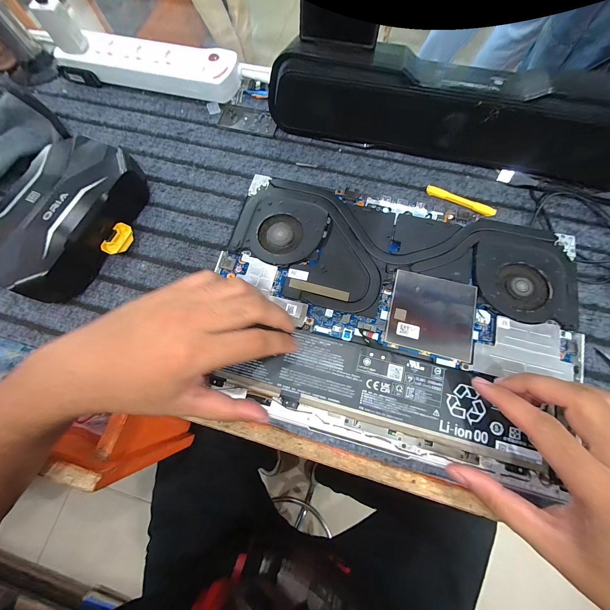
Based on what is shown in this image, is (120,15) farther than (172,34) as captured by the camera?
No

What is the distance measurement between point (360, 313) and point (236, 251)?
0.145 meters

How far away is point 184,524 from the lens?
14.99 inches

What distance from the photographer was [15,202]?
267 millimetres

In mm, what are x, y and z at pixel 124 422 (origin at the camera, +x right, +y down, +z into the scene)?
(-191, 124, 272)

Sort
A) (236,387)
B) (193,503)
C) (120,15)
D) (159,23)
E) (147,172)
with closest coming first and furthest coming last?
1. (236,387)
2. (147,172)
3. (193,503)
4. (120,15)
5. (159,23)

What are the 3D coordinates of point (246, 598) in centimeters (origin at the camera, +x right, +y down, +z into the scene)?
(-5.3, 26.6, 23.4)

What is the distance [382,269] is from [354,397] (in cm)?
12.7

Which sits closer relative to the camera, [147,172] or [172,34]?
[147,172]

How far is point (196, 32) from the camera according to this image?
134.3cm

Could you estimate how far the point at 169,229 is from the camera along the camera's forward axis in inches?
12.24

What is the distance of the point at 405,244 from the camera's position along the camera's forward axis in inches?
10.61

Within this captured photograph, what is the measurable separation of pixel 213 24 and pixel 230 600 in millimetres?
2007

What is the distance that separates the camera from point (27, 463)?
196 mm

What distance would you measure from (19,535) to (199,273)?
1.396 m

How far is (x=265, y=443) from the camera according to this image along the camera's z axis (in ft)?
0.800

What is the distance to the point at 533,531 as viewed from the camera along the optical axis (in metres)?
0.162

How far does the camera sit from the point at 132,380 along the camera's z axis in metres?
0.158

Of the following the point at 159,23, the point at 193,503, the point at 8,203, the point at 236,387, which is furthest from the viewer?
the point at 159,23

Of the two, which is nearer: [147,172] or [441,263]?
[441,263]

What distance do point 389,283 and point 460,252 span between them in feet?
0.267

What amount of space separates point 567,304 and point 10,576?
1.500 metres

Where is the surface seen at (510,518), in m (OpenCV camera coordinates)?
(0.134, 0.139, 0.169)
